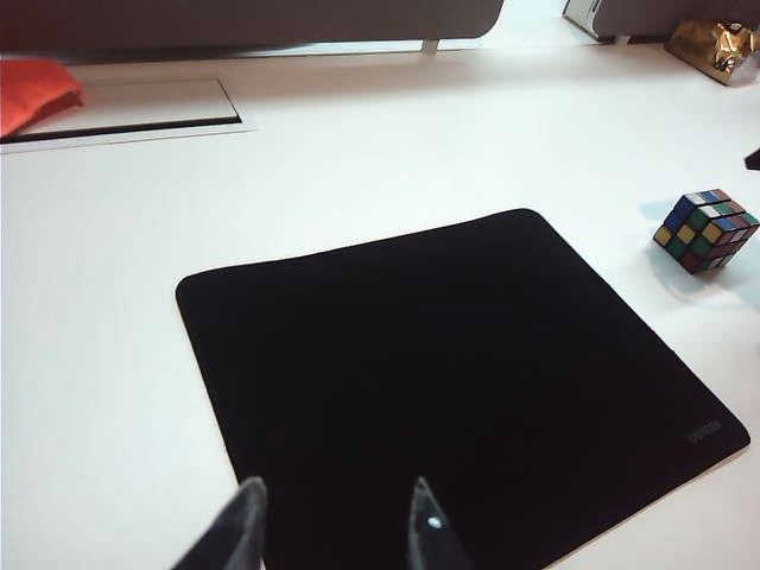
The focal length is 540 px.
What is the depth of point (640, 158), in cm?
70.0
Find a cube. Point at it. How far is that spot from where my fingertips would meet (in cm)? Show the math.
Where the fingertips would meet: pixel (337, 502), depth ~ 9.5 cm
Cube: pixel (705, 228), depth ~ 52.7 cm
Ahead = object depth - fingertip depth = 52.7 - 9.5 = 43.2 cm
Right of the fingertips ~ 31.6 cm
Down from the fingertips ~ -9.4 cm
Total distance = sqrt(ahead**2 + right**2 + down**2) = sqrt(43.2**2 + 31.6**2 + (-9.4)**2) = 54.3 cm
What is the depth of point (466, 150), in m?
0.64
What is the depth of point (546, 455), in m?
0.37
